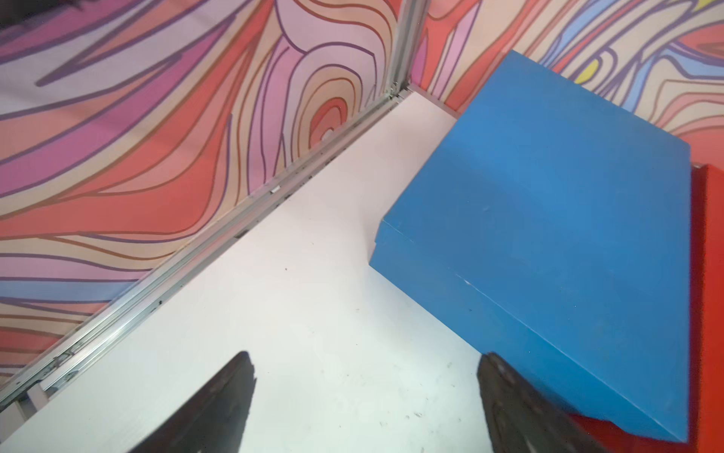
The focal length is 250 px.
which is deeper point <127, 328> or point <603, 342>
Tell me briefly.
Point <127, 328>, I'd say.
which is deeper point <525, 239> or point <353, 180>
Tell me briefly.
Point <353, 180>, I'd say.
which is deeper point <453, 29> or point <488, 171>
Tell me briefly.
Point <453, 29>, I'd say.
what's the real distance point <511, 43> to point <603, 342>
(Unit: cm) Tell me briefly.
It comes to 39.2 cm.
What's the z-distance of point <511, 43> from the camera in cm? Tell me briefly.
38.3 cm from the camera.
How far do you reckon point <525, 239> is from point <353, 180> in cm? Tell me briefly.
Estimated: 23.1 cm.
